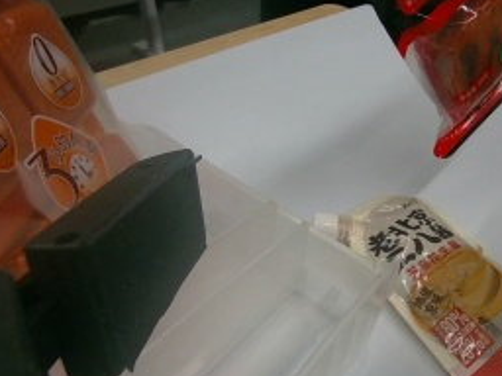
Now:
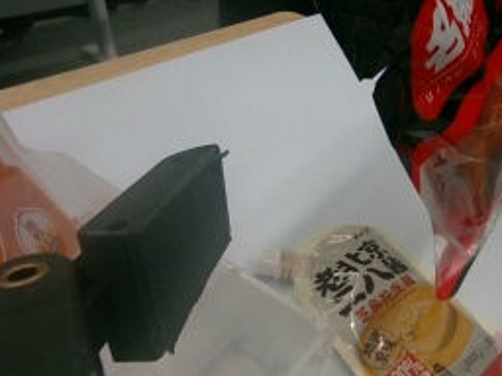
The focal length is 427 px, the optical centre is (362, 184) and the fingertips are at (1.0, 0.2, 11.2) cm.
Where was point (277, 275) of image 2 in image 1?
[335, 236]
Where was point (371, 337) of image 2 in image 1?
[421, 292]
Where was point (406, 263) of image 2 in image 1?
[452, 230]
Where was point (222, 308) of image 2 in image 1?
[288, 261]
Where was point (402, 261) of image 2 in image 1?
[448, 228]
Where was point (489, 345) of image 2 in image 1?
out of view
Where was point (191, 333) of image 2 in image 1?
[258, 285]
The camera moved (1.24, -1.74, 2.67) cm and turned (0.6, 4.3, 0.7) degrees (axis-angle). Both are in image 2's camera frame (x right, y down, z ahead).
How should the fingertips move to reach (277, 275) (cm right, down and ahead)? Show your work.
Same point in image 1: (335, 236)
Lens distortion: small
Without the rotation = (335, 236) rotated by (-0.6, -4.3, -0.7) degrees = (303, 241)
Shift in y = 241 - 275 = -34 px
Pixels from centre = 241 - 184 = 57 px
Depth = (focal length · move down - pixels from centre · move ahead) / shift = (427 · (-1.74) - 57 · 2.67) / (-34) = (-742.98 - 152.19) / (-34) = -895.17 / (-34) = 26.3 cm
Right of the camera = (x - centre x) · depth / focal length = (277 - 362) · 26.3 / 427 = -5.2 cm
Down from the camera = (y - centre y) · depth / focal length = (275 - 184) · 26.3 / 427 = 5.6 cm
Offset = (right, down, depth) - fingertips = (-5.2, 5.6, 26.3) - (1.0, 0.2, 11.2) = (-6.2, 5.4, 15.1) cm
Between the fingers? no
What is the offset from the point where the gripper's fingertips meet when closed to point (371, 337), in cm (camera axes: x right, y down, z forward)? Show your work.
Same point in image 1: (421, 292)
Lens distortion: small
Without the rotation = (421, 292) rotated by (-0.6, -4.3, -0.7) degrees = (390, 295)
Shift in y = 295 - 337 = -42 px
Pixels from centre = 295 - 184 = 111 px
Depth = (focal length · move down - pixels from centre · move ahead) / shift = (427 · (-1.74) - 111 · 2.67) / (-42) = (-742.98 - 296.37) / (-42) = -1039.35 / (-42) = 24.7 cm
Right of the camera = (x - centre x) · depth / focal length = (371 - 362) · 24.7 / 427 = 0.5 cm
Down from the camera = (y - centre y) · depth / focal length = (337 - 184) · 24.7 / 427 = 8.9 cm
Offset = (right, down, depth) - fingertips = (0.5, 8.9, 24.7) - (1.0, 0.2, 11.2) = (-0.5, 8.7, 13.5) cm
Between the fingers? no
